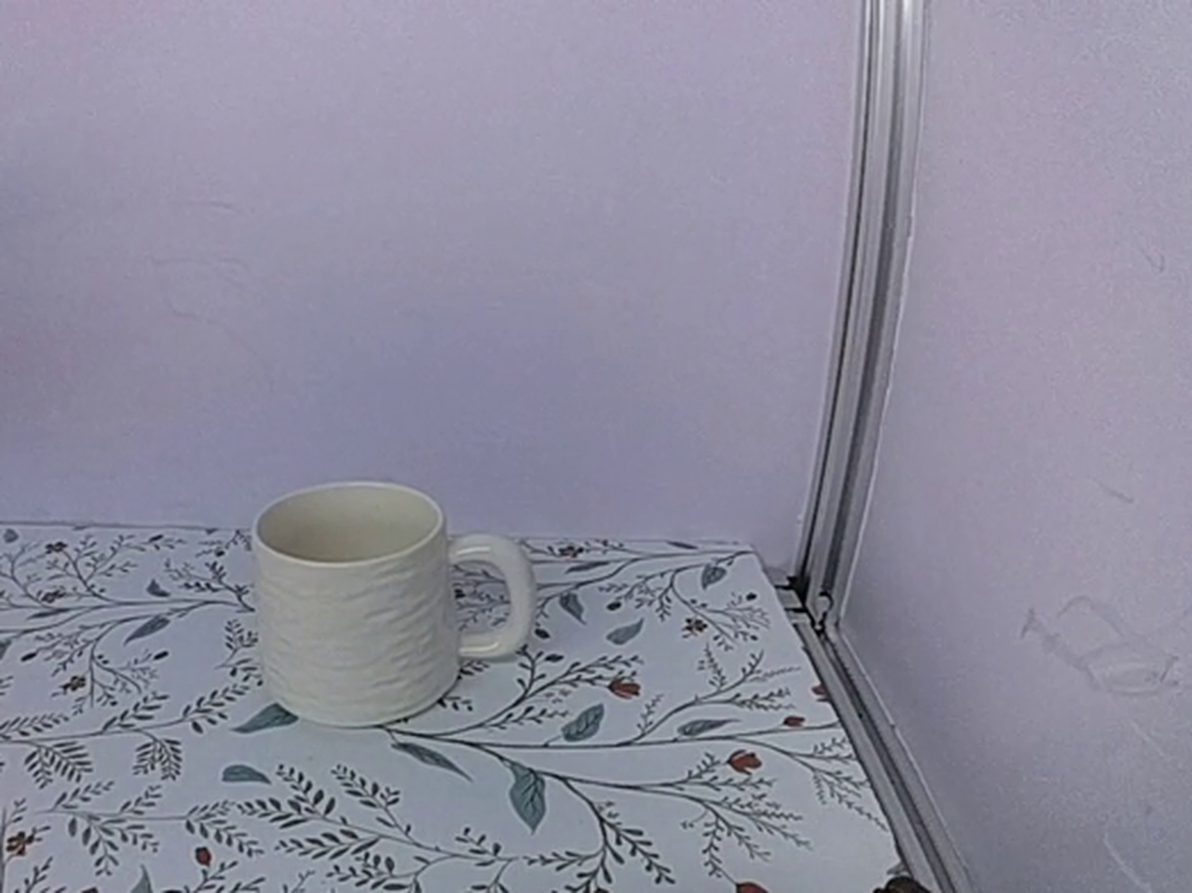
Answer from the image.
Where along the depth axis is the flowered tablecloth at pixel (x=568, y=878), counting from the camera in centimetres?
Answer: 27.2
Would a 30 centimeters slot accommodate the cream mug widthwise?
Answer: yes
whats closer to the camera the cream mug or the metal post
Answer: cream mug
Please determine how far apart the cream mug at pixel (x=356, y=604) and the metal post at pixel (x=864, y=297) are. Use centimetres.
Answer: 34.5
